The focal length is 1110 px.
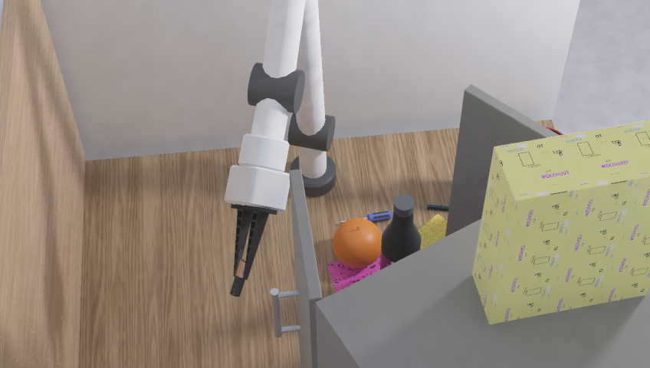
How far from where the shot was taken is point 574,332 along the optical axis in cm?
113.5

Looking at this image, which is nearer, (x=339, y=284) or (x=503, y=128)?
(x=503, y=128)

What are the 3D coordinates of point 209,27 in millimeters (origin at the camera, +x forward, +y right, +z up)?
(1767, -184, 249)

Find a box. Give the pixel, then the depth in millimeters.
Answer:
(566, 223), 1018 millimeters

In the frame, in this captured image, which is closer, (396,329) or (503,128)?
(396,329)

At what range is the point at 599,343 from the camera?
112.6 cm

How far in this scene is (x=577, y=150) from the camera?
100.5 cm

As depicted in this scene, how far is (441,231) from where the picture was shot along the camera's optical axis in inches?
71.64

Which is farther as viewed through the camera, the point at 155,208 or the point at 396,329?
the point at 155,208

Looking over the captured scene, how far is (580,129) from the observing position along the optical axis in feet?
9.995

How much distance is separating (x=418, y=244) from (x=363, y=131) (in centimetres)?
39.7

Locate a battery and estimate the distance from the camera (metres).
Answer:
(238,280), 1.494 metres

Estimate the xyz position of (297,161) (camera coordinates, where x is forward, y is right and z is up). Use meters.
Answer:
(1.906, -0.047, 0.039)

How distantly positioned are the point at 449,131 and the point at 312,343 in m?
0.834

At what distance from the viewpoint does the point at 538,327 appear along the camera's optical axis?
1139 mm

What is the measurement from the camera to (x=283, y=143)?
1492 millimetres

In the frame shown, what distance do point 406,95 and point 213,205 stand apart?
0.388 meters

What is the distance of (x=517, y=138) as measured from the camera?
4.360ft

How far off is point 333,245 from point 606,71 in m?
1.648
